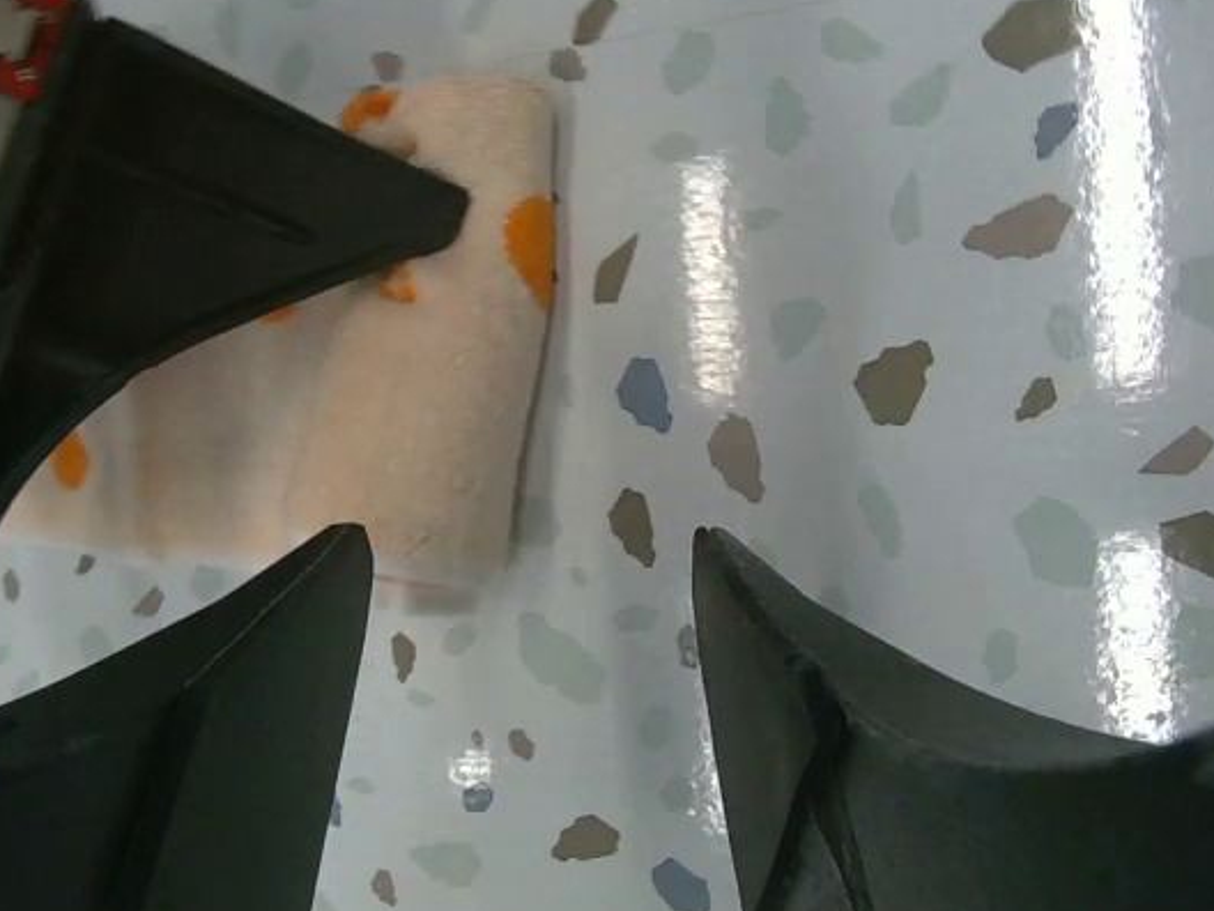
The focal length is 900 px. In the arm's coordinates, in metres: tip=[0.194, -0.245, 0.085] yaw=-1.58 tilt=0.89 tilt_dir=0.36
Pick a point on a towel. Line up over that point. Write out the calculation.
Towel: at (371, 401)
Where the gripper would land: (663, 490)
Offset right in the picture ≈ -0.058 m
Offset up in the picture ≈ 0.021 m
Picture right, in the arm's axes = (cos(yaw), sin(yaw)) = (cos(-1.58), sin(-1.58)) = (-0.009, -1.000)
Picture up, in the arm's axes = (-sin(yaw), cos(yaw)) = (1.000, -0.009)
Move = offset right × picture right + offset up × picture up = -0.058 × (-0.009, -1.000) + 0.021 × (1.000, -0.009) = (0.022, 0.058) m
Goal = tip + move = (0.194, -0.245) + (0.022, 0.058) = (0.216, -0.187) m
Length of the move = √(0.022² + 0.058²) = 0.062 m
Lined up already (within 0.02 m)? 0.062 ≥ 0.02, so no
